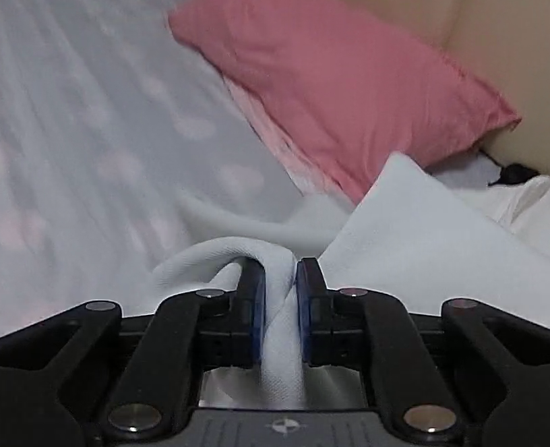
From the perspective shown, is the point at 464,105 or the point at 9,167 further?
the point at 464,105

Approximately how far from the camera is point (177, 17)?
105.3cm

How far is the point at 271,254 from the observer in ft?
0.443

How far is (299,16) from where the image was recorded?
35.88 inches

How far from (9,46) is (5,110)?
25.5cm

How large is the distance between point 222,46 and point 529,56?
0.608 m

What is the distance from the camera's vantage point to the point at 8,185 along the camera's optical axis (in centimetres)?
58.6

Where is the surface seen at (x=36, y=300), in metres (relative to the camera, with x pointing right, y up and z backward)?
(-0.246, -0.086, -0.476)

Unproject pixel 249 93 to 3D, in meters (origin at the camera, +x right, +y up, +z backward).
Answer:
(-0.049, 0.243, -0.921)

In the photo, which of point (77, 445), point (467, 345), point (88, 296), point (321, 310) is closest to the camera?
point (77, 445)

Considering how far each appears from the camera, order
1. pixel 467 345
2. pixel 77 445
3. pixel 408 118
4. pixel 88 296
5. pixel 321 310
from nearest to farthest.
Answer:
pixel 77 445 < pixel 467 345 < pixel 321 310 < pixel 88 296 < pixel 408 118

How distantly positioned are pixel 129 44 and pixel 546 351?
1.061 metres

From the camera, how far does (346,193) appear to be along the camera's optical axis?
762 mm

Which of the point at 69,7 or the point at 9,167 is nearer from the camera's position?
the point at 9,167

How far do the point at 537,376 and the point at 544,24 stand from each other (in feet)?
3.083

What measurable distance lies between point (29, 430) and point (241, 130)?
0.801 metres

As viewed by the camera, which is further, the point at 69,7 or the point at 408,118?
the point at 69,7

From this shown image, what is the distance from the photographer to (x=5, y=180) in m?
0.593

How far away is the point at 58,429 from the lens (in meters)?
0.060

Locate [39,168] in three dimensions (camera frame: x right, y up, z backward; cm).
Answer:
(-32.0, 6.7, -62.8)

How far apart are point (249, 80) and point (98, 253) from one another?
0.486m

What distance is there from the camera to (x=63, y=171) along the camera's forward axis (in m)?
0.638

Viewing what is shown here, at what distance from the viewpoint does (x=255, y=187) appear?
2.371 feet
